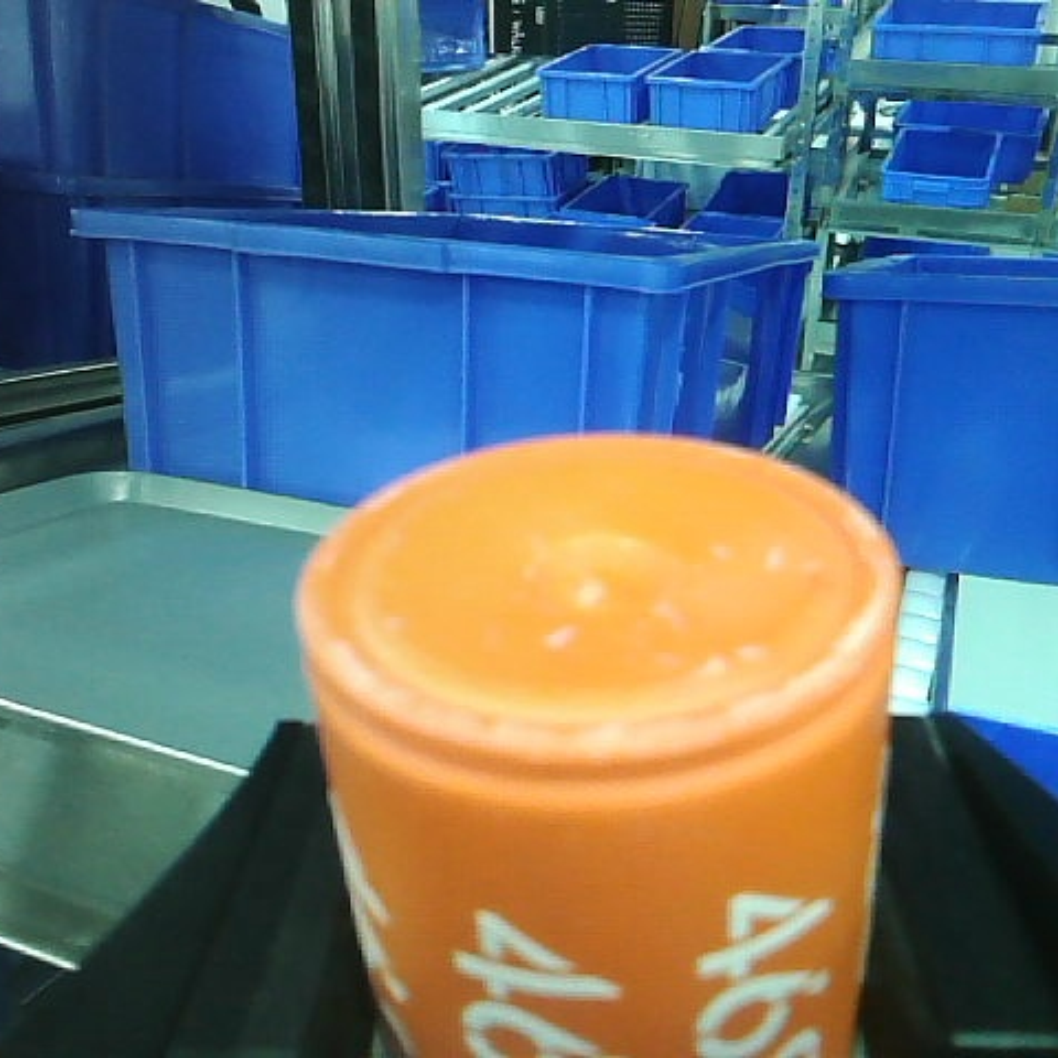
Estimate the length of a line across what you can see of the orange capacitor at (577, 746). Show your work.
True size ~ 4.1 cm
Edges: (322, 746), (887, 746)
Size in pixels = 887 - 322 = 565 px
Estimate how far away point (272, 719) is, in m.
0.391
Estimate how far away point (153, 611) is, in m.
0.482
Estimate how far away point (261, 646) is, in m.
0.454
